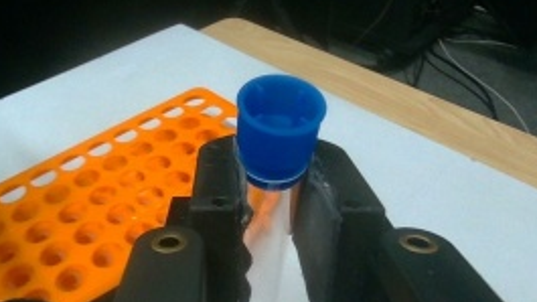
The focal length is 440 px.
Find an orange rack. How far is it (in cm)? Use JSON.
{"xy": [47, 230], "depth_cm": 27.4}
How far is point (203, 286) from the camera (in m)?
0.061
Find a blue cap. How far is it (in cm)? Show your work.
Position in the image: (280, 102)
Edge pixels: (281, 76), (281, 187)
Apparent size = 187 - 76 = 111 px
True size ≈ 2.0 cm
Distance = focal length × true size / apparent size = 440 × 2.0 / 111 = 7.9 cm
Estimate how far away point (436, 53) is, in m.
1.774
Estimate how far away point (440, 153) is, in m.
0.375
